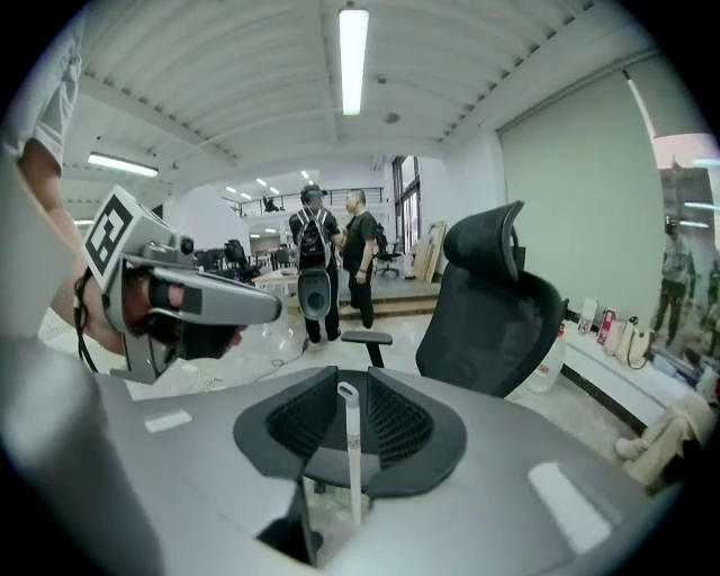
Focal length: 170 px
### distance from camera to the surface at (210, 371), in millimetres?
Approximately 1349 millimetres.

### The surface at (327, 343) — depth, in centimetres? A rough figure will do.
Somewhere near 190 centimetres.

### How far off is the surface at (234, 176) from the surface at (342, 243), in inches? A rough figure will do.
They're about 115 inches apart.

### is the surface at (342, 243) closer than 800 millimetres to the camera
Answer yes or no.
No

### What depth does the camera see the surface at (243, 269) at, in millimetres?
Looks like 3290 millimetres.

